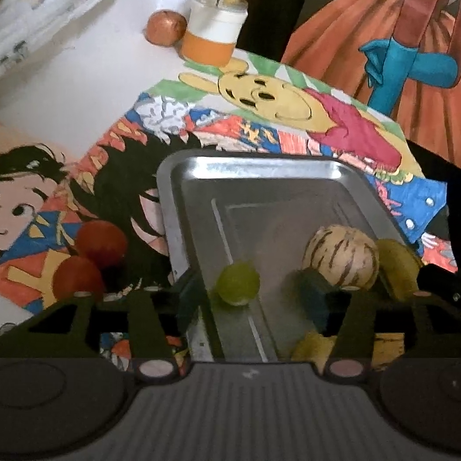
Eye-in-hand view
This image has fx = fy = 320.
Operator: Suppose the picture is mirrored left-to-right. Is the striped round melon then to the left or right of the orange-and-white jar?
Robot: Left.
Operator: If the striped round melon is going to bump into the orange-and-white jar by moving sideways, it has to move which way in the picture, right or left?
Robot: Left.
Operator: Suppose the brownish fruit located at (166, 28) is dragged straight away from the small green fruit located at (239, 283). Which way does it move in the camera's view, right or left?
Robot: Left.
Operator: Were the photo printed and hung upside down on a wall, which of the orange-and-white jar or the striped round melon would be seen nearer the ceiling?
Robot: The striped round melon.
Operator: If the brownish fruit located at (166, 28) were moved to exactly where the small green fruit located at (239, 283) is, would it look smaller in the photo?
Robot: No.
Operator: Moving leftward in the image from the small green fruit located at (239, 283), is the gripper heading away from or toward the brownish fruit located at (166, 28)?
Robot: Toward.
